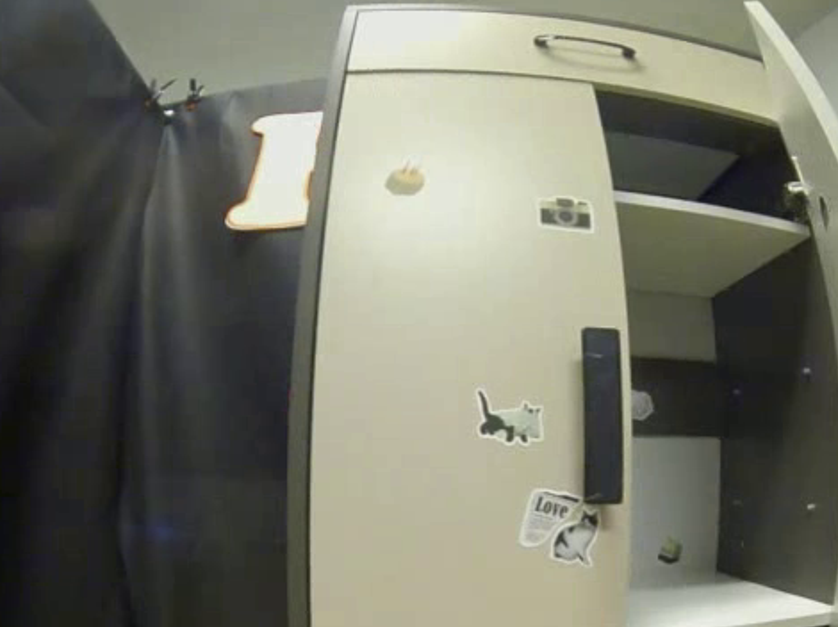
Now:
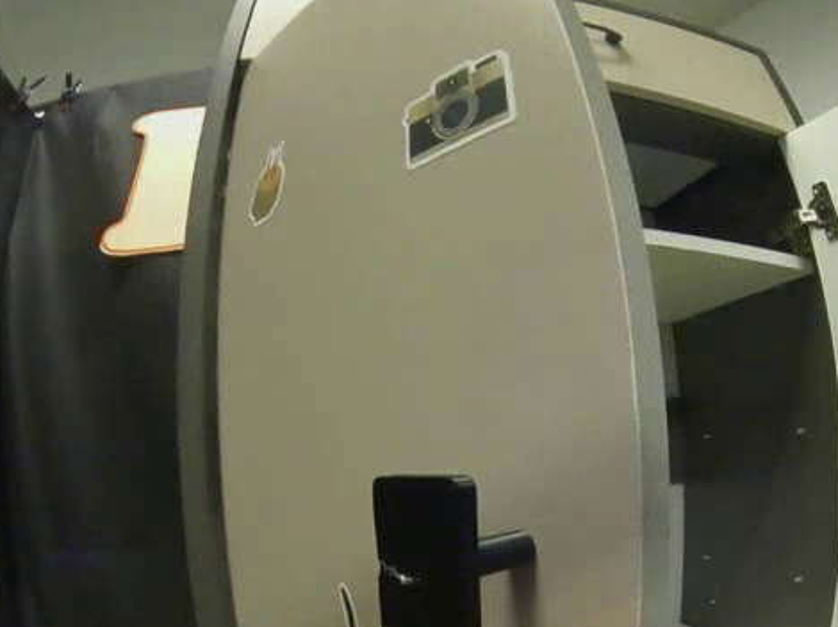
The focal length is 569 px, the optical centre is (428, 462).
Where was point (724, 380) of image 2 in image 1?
[751, 338]
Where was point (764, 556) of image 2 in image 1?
[773, 474]
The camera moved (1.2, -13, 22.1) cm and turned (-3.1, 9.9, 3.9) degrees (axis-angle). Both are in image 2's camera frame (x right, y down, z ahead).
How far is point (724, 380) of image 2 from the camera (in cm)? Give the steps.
Match in image 1: (751, 338)
Lens distortion: too large to triangulate
Estimated depth ≈ 44.7 cm
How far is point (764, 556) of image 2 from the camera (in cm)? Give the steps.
Match in image 1: (773, 474)
Lens distortion: too large to triangulate
Estimated depth ≈ 41.5 cm
